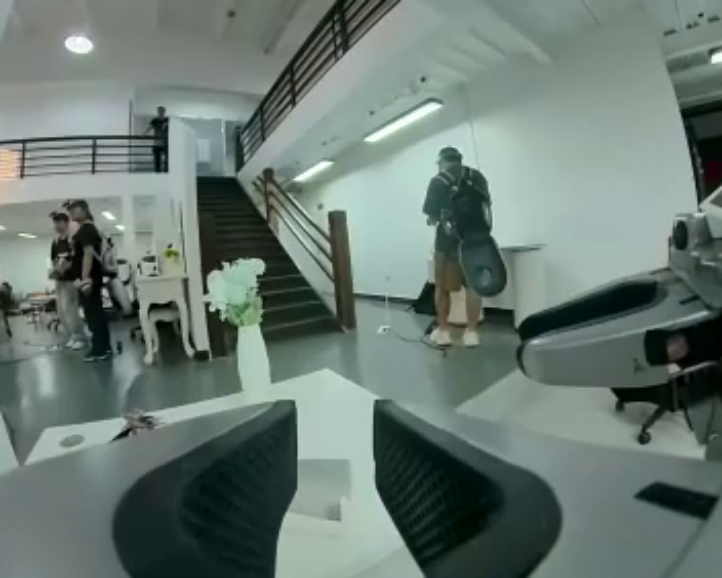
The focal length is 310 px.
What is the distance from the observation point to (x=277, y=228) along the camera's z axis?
4.520 m

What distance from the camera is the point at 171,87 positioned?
4823 mm

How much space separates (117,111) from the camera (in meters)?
4.397

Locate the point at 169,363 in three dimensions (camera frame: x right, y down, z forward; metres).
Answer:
(-1.666, 0.704, 2.430)

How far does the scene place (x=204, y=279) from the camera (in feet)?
8.178

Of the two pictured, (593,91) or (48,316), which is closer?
(593,91)

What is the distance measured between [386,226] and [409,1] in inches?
106.80

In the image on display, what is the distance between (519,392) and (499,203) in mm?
1879

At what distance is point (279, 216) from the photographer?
14.328 feet

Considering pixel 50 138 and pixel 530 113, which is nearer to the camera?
pixel 530 113

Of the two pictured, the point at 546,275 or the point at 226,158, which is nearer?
the point at 546,275

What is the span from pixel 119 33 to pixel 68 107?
1.779 meters

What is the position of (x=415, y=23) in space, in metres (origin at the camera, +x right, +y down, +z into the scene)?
(0.455, -1.947, 1.806)

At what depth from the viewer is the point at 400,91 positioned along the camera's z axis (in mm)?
2967

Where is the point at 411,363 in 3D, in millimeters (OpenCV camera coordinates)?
(369, 551, 2274)

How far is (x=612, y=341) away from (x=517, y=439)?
0.321 feet

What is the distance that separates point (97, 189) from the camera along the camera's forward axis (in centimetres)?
433.2

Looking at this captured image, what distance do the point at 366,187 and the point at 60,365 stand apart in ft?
14.025

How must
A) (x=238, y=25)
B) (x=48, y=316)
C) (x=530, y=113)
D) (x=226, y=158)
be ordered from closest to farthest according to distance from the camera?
(x=530, y=113) → (x=48, y=316) → (x=238, y=25) → (x=226, y=158)

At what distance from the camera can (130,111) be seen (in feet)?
14.895

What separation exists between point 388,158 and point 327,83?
1366 millimetres

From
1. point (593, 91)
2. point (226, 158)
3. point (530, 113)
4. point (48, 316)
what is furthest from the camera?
point (226, 158)

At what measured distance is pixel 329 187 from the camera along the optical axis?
4.973 metres
